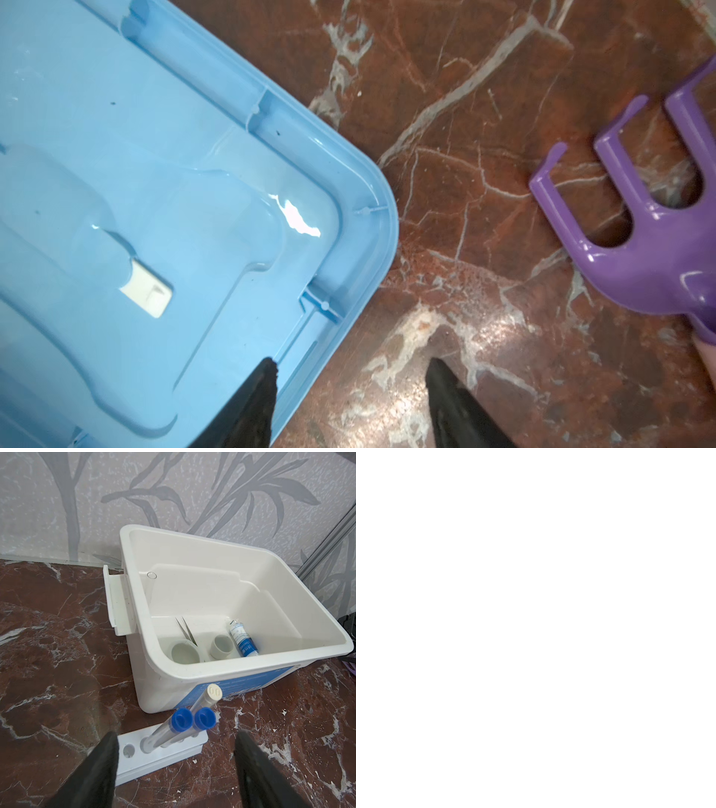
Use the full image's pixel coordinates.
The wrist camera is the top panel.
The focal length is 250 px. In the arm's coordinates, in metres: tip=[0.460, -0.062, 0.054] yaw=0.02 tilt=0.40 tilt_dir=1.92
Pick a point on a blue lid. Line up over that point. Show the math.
Blue lid: at (155, 194)
Spot straight below the gripper: (354, 328)
Offset right in the image ≈ -0.106 m
Offset up in the image ≈ 0.062 m
Image right, in the arm's axes = (cos(yaw), sin(yaw)) = (cos(0.02), sin(0.02)) = (1.000, 0.020)
Image up, in the arm's axes = (-sin(yaw), cos(yaw)) = (-0.020, 1.000)
Move = offset right * image right + offset up * image up = -0.106 * (1.000, 0.020) + 0.062 * (-0.020, 1.000) = (-0.107, 0.060) m
Target = tip + move = (0.460, -0.062) + (-0.107, 0.060) = (0.353, -0.002) m
Length of the move = sqrt((-0.107)^2 + 0.060^2) = 0.123 m
Lined up before moving (within 0.02 m)? 0.123 >= 0.02, so no
